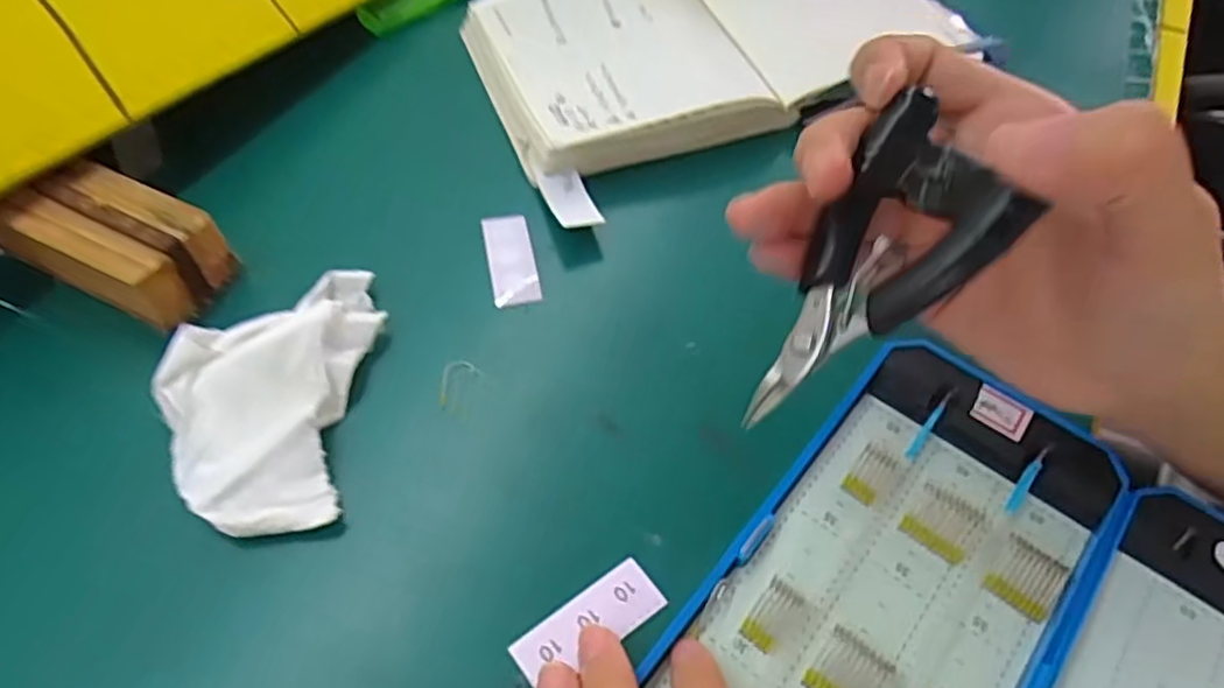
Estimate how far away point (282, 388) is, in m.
0.249
